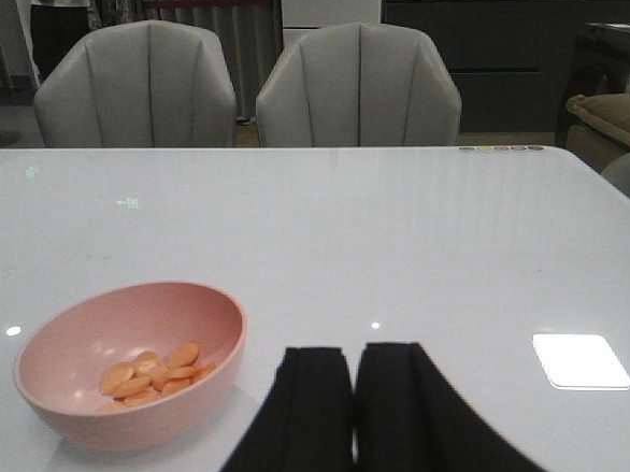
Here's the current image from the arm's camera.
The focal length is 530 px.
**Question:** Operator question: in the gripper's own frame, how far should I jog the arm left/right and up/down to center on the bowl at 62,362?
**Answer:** left by 175 millimeters, down by 115 millimeters

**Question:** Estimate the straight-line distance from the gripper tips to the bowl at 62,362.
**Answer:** about 278 millimeters

